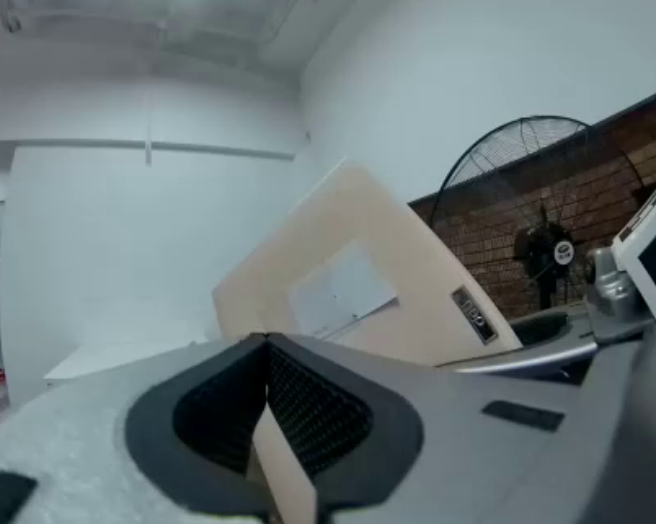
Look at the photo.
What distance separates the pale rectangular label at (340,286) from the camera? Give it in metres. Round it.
0.20 m
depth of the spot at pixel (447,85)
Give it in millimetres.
1222 mm
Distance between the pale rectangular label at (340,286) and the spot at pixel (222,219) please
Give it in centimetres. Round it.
164 cm
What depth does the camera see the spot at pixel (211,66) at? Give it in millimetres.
1561 mm
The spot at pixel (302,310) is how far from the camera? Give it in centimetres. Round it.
21 cm
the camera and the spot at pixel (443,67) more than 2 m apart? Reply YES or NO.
NO
